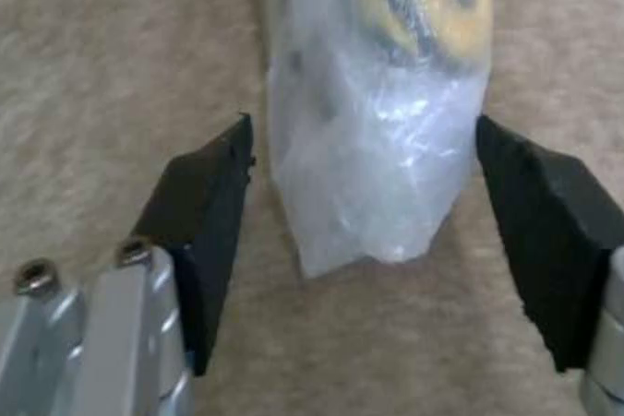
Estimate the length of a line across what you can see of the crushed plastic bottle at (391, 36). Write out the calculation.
Actual size ~ 6.9 cm
Endpoints: (268, 51), (491, 25)
Apparent size = sqrt((491 - 268)**2 + (51 - 25)**2) = 225 px
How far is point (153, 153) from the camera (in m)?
0.156
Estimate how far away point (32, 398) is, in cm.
7.1
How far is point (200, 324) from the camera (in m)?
0.086
